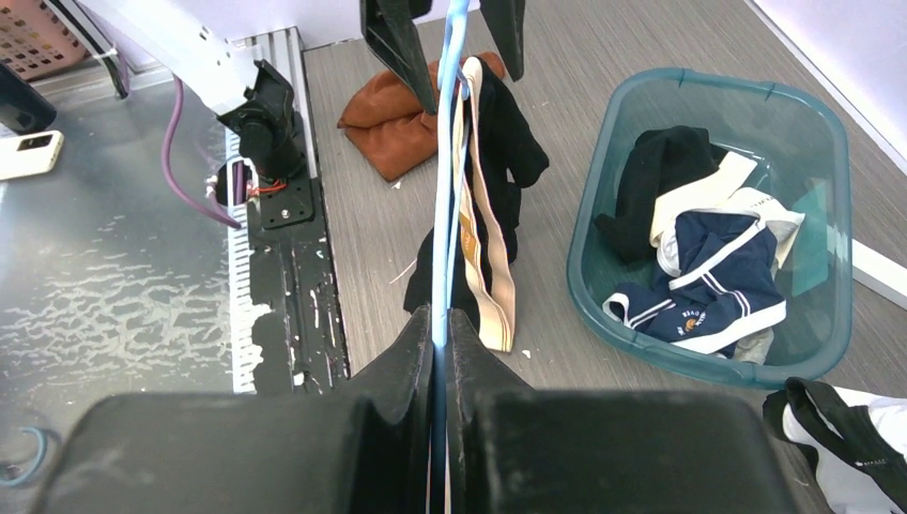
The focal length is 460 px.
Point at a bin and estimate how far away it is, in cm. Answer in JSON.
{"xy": [764, 120], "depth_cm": 55.2}
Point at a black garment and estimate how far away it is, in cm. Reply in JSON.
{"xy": [672, 160], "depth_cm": 51.8}
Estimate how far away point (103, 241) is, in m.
0.62
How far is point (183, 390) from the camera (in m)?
0.51
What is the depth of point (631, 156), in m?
0.54
